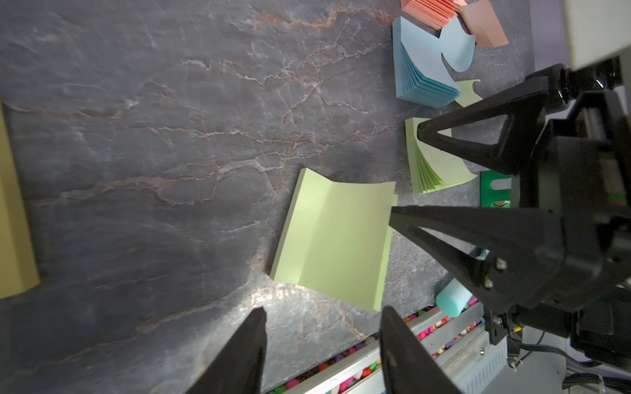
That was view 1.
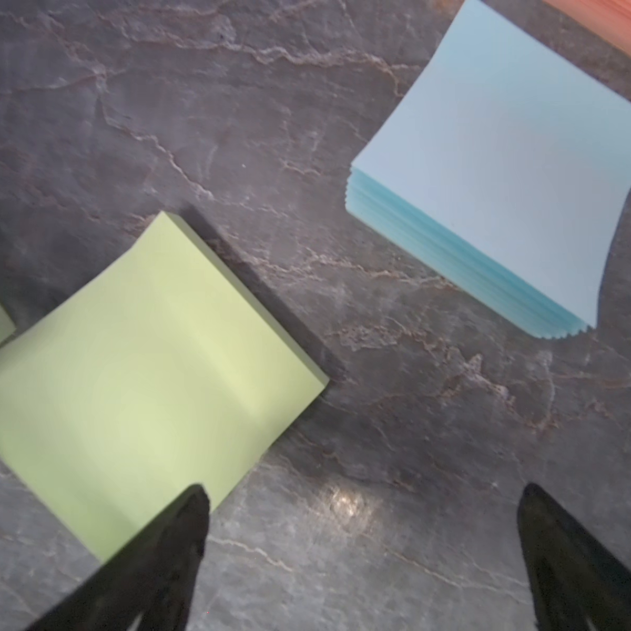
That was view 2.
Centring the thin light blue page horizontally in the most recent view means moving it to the left.
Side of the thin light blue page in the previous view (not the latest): right.
